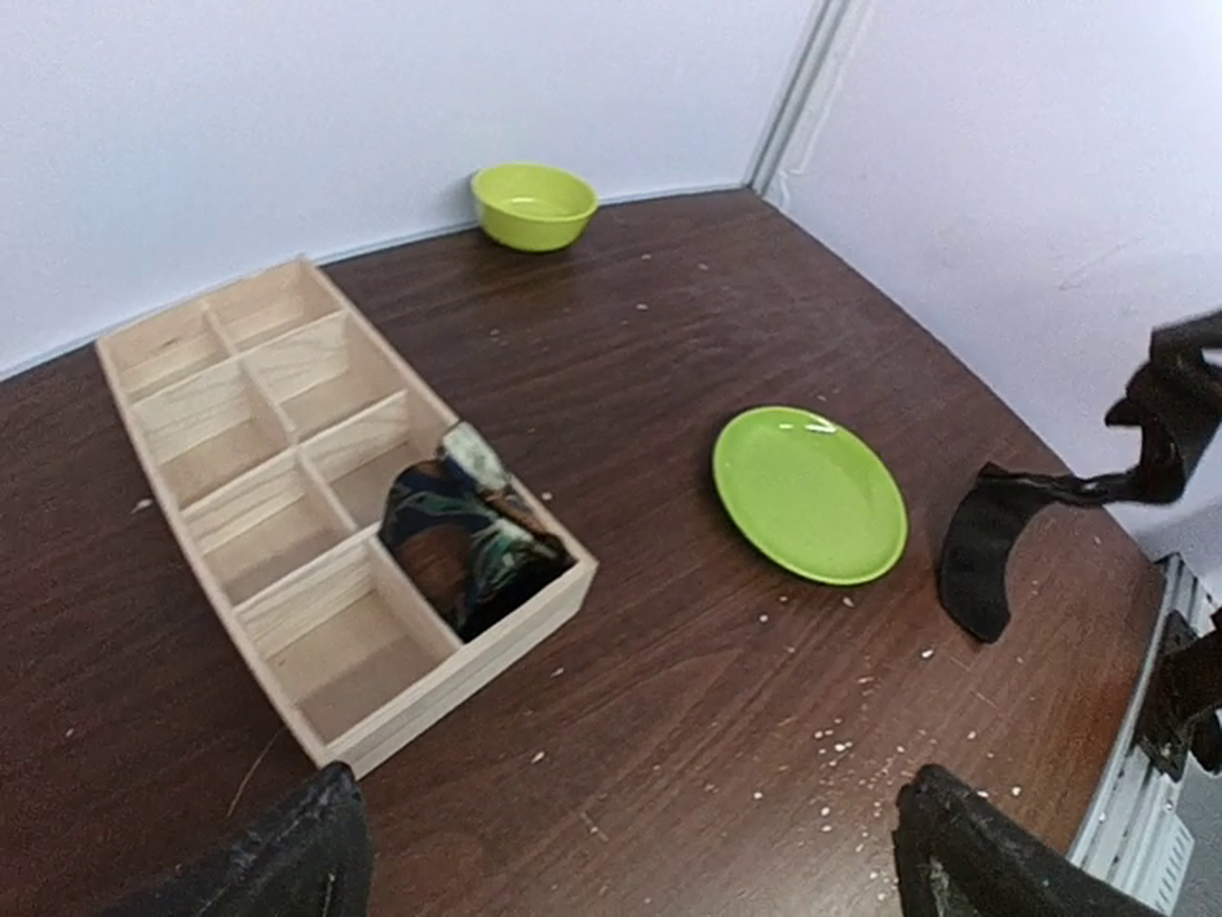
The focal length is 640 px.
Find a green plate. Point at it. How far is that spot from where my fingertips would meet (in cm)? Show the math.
Where the fingertips would meet: at (634, 810), depth ≈ 9.3 cm
Green plate: at (808, 491), depth ≈ 44.9 cm
Ahead = object depth − fingertip depth = 44.9 − 9.3 = 35.6 cm
Right of the fingertips ≈ 12.9 cm
Down from the fingertips ≈ -4.3 cm
Total distance = √(ahead² + right² + down²) = √(35.6² + 12.9² + (-4.3)²) = 38.1 cm
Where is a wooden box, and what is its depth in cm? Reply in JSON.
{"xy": [273, 415], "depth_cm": 32.3}
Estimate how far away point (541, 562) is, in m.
0.296
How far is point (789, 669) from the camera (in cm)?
36.1
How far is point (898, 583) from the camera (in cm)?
42.5
